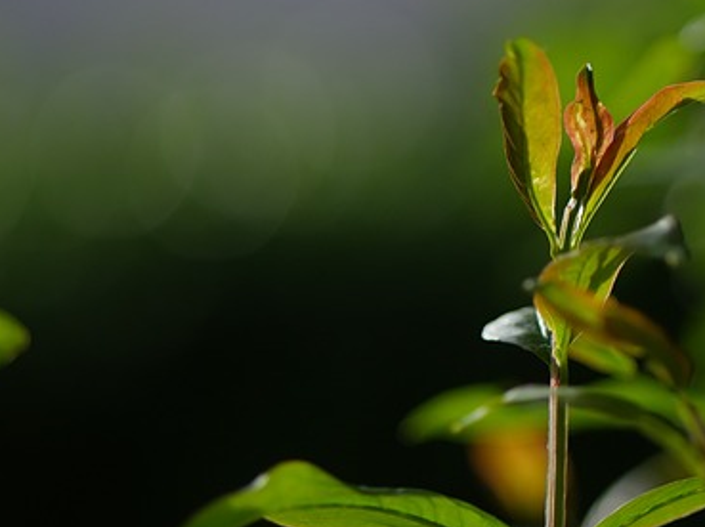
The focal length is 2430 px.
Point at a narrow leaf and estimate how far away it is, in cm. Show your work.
Position in the image: (532, 128)
Endpoints: (520, 39), (553, 249)
Apparent size = √((553 − 520)² + (249 − 39)²) = 213 px
Physical size ≈ 3.2 cm
Distance = focal length × physical size ÷ apparent size = 2430 × 3.2 ÷ 213 = 36.5 cm
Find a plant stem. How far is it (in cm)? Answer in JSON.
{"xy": [556, 464], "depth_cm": 36.3}
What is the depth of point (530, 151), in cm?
37.1
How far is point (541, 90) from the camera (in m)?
0.370
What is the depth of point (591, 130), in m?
0.374
